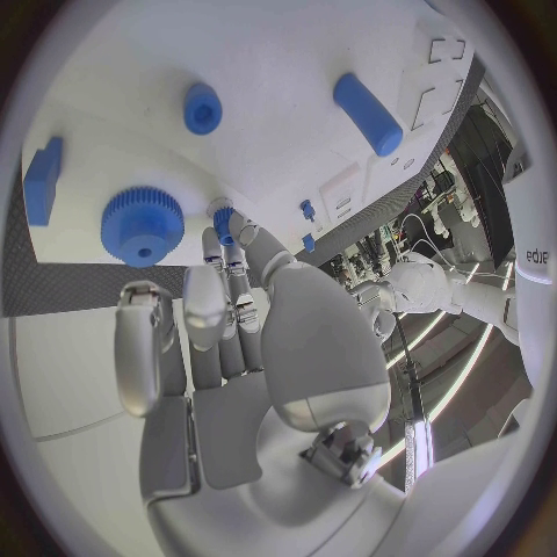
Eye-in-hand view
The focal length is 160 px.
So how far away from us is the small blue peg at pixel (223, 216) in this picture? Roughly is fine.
0.12 m
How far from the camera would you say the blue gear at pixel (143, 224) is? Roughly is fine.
0.07 m
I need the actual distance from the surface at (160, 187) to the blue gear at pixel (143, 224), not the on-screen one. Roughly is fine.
0.02 m
